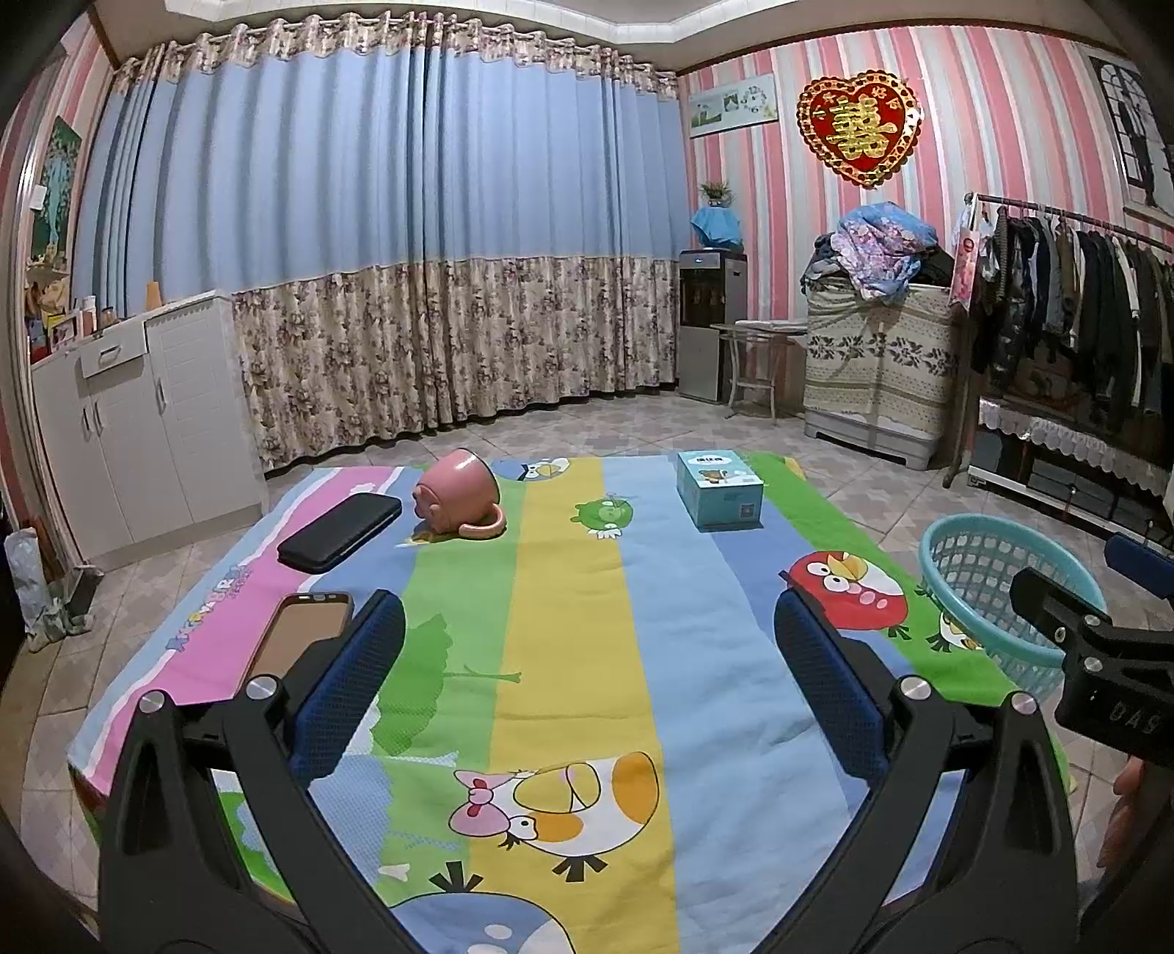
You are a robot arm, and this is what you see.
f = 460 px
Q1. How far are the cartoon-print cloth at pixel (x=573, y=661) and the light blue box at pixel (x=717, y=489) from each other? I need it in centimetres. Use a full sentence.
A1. The segment joining the cartoon-print cloth at pixel (x=573, y=661) and the light blue box at pixel (x=717, y=489) has a length of 23.5 cm.

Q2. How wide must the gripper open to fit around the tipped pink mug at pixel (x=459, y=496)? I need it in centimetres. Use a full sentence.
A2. The tipped pink mug at pixel (x=459, y=496) is roughly 9.3 cm across.

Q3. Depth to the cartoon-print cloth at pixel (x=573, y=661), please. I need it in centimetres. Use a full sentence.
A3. The camera sees the cartoon-print cloth at pixel (x=573, y=661) at a depth of 28.9 cm.

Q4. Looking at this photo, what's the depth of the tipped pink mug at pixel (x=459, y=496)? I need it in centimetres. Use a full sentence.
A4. The distance between the lens and the tipped pink mug at pixel (x=459, y=496) is 44.5 cm.

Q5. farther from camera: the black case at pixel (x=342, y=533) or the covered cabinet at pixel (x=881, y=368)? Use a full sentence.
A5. Of the two, the black case at pixel (x=342, y=533) and the covered cabinet at pixel (x=881, y=368), the farther is the covered cabinet.

